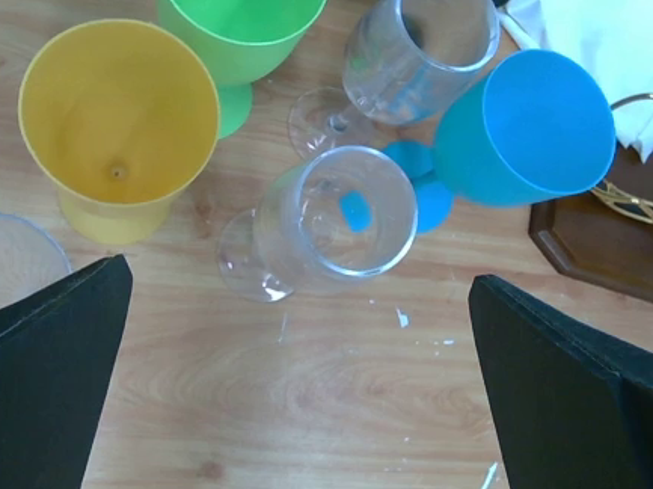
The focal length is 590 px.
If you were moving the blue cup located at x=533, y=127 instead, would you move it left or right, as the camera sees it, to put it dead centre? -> left
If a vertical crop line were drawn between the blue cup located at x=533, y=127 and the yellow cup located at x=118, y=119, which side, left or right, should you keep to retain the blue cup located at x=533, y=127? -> right
